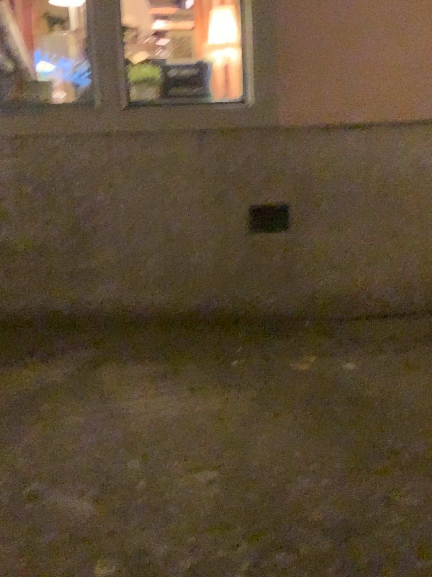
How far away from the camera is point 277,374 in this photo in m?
4.02

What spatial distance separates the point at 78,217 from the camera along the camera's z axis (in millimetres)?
4786

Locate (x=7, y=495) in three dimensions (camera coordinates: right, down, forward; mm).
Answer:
(-796, 788, 2654)

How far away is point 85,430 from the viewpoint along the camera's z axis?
10.6ft

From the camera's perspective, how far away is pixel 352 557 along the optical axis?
2.29 metres

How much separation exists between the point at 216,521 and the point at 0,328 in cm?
282

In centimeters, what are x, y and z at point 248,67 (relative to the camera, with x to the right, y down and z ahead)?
(23, -155, 490)

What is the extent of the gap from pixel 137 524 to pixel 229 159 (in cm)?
302

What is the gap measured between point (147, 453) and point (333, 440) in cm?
84

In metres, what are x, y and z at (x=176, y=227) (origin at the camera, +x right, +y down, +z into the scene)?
(-0.28, -0.43, 4.91)

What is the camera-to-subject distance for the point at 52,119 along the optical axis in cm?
472

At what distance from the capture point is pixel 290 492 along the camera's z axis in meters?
2.69

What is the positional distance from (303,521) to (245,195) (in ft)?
9.51

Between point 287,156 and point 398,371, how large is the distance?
5.87 ft

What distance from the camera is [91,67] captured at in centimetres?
474

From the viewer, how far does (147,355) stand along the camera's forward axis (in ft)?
14.3

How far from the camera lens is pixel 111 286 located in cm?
489
